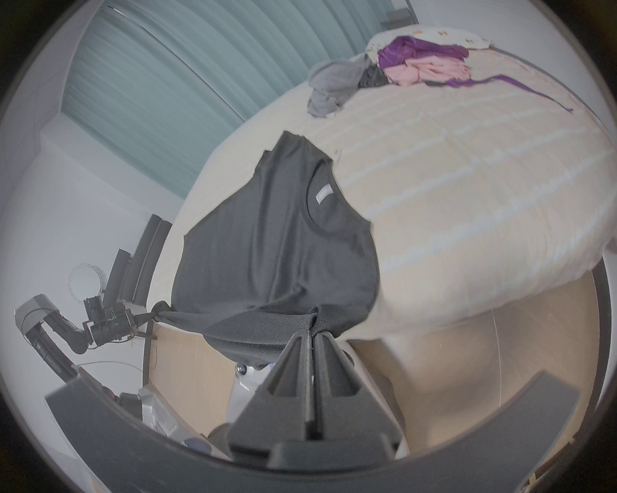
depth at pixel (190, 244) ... 20 inches
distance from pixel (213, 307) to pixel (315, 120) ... 22 inches
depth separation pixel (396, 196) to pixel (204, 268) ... 7 inches
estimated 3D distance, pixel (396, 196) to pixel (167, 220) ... 107 inches
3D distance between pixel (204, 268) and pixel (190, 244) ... 8 inches
